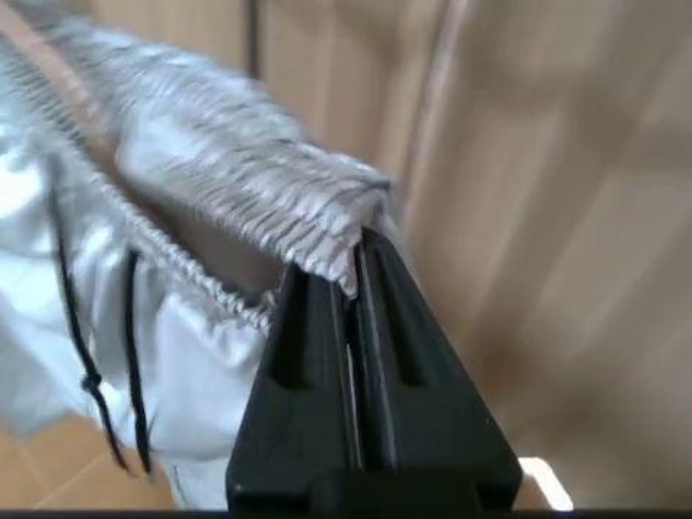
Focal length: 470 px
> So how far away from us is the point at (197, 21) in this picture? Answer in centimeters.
Around 91.0 centimeters
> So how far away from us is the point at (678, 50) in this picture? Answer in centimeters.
Around 56.1 centimeters
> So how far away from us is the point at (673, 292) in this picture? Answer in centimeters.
Around 74.0 centimeters
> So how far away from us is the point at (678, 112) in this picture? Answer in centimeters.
Around 59.7 centimeters
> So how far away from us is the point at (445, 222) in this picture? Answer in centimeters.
Around 89.7 centimeters
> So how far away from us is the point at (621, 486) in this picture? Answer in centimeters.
Around 106.9 centimeters
